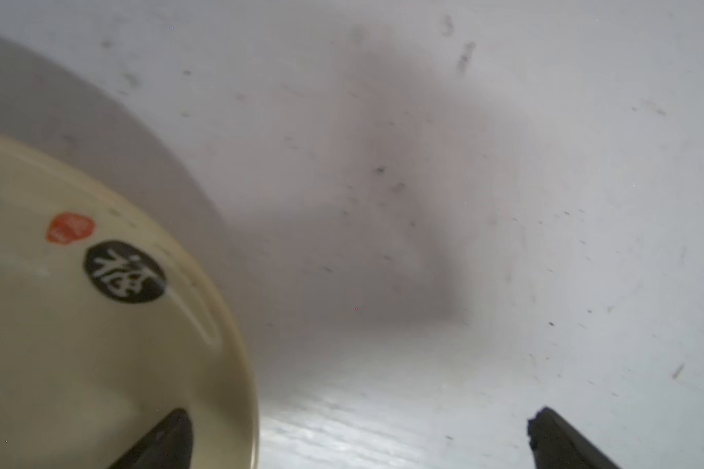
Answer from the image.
<question>Whether the plate at column 1, row 354 is to the gripper's right. Return a boolean.</question>
<answer>False</answer>
<question>In the wrist image, what vertical offset does the plate at column 1, row 354 have from the end effector's pointing axis, in cm?</question>
<answer>Up: 2.5 centimetres.</answer>
